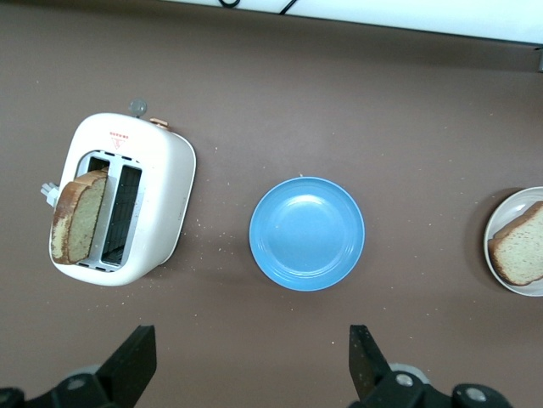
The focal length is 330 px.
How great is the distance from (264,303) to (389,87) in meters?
0.443

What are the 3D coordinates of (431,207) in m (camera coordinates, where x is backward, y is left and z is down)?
(-0.596, -0.286, 0.000)

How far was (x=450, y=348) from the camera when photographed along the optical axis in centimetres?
61.5

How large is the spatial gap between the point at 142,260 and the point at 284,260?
24.6cm

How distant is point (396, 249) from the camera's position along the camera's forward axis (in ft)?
1.964

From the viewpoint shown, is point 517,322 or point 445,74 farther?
point 517,322

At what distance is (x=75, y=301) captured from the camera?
579 mm

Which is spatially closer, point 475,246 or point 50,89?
point 50,89

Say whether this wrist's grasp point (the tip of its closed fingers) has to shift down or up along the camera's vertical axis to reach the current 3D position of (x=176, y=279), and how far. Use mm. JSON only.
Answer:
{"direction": "down", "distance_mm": 65}

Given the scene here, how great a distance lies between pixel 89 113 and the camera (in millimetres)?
558

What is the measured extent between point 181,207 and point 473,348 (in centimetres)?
59.6

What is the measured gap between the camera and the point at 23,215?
0.565m

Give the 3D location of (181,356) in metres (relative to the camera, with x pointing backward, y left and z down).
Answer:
(-0.595, 0.170, 0.271)

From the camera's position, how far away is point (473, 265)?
607 millimetres

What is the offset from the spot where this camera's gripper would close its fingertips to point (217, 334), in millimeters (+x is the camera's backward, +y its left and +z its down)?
(-431, 93, 168)

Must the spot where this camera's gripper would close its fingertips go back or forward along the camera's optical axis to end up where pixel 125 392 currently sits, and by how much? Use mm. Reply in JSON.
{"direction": "back", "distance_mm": 44}

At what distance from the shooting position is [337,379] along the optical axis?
61.0 cm

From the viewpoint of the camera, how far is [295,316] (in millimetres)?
599

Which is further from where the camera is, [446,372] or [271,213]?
[446,372]

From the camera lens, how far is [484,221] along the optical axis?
1.975ft

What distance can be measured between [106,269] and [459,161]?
60.0cm

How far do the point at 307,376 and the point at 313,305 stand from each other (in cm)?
13.5

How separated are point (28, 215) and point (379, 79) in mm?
658

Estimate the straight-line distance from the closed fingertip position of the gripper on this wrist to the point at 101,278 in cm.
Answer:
32.9

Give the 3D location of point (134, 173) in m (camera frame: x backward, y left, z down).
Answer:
(-0.448, 0.191, -0.046)
